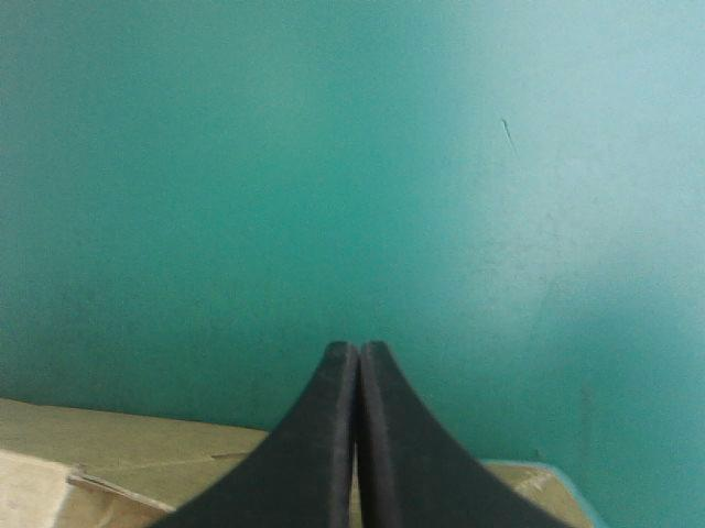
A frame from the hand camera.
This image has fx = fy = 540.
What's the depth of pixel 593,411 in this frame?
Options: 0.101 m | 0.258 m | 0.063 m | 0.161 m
0.258 m
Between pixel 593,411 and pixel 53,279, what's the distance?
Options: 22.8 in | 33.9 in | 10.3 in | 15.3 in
15.3 in
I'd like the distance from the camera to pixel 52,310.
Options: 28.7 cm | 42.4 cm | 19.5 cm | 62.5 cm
42.4 cm
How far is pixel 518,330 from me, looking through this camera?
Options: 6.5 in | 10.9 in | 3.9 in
10.9 in
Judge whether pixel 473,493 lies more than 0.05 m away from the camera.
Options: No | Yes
Yes
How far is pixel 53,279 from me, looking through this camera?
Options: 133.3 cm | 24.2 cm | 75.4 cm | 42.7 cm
42.7 cm
